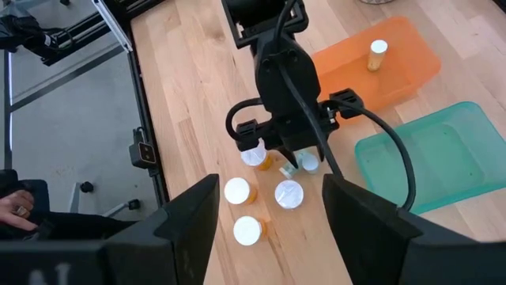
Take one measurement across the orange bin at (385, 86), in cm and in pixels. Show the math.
Physical span: about 14.2 cm
Opposite edges: (357, 34), (391, 105)
Apparent span = sqrt((391 - 357)^2 + (105 - 34)^2) = 79 px
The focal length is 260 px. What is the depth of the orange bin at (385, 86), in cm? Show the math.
Depth = focal length * physical span / apparent span = 260 * 14.2 / 79 = 46.7 cm
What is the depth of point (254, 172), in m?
0.503
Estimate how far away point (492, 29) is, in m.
0.455
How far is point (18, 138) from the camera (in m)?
1.928
